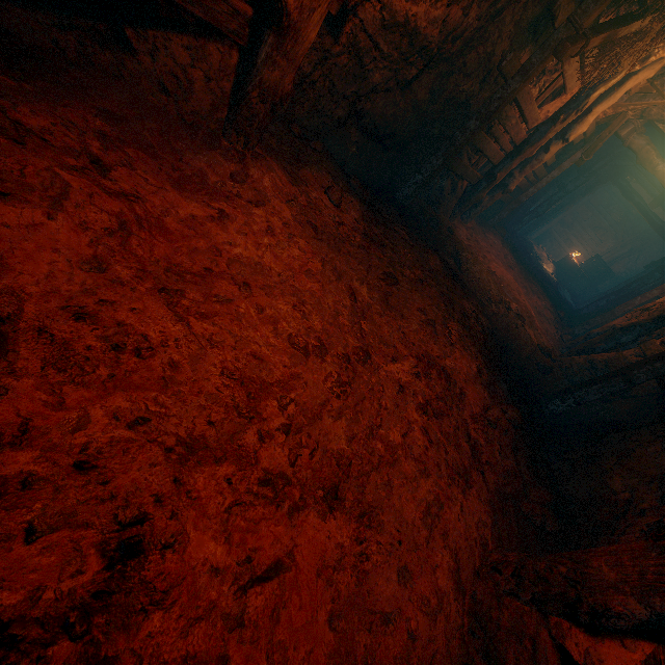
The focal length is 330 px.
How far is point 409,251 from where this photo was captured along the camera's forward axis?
450cm

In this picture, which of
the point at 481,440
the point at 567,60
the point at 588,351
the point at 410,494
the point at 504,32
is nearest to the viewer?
the point at 410,494

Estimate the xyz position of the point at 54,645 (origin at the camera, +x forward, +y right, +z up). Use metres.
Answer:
(0.97, -0.81, -0.91)

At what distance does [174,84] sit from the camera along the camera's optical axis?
256 cm

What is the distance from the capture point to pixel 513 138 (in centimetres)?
650

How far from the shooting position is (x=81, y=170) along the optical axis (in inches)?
76.4

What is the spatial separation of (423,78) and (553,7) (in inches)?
62.1

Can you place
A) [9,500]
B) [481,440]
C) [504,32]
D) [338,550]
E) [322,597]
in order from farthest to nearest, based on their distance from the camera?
[504,32] > [481,440] > [338,550] > [322,597] > [9,500]

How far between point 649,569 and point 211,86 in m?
4.17

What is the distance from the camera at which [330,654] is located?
1.51 metres

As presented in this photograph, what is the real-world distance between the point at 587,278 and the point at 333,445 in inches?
752

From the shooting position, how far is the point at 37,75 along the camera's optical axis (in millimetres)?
2145

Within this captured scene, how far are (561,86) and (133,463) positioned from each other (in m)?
8.64

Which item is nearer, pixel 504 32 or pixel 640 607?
pixel 640 607

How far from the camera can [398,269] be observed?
4.09 m

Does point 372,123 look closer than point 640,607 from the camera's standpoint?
No

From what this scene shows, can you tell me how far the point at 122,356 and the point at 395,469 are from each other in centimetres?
184

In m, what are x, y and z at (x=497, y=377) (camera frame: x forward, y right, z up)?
(4.22, 2.09, -0.57)

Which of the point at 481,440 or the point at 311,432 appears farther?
the point at 481,440

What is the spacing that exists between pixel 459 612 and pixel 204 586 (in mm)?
1624

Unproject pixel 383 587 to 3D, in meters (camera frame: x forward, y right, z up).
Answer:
(1.84, 0.29, -1.41)

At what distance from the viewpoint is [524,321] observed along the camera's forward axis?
688 centimetres

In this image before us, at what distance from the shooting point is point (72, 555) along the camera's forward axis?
108 centimetres
